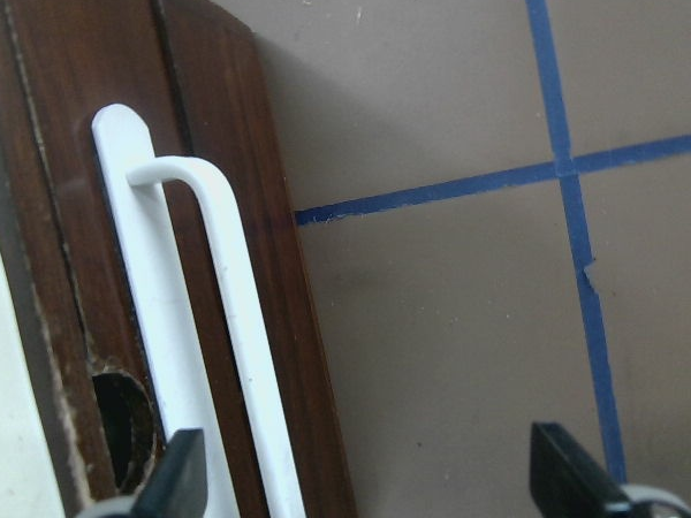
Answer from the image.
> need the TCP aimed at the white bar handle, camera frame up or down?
Up, in the image.
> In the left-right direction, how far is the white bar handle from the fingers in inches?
3 in left, roughly.
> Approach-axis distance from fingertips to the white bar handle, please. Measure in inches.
Something like 1 in.
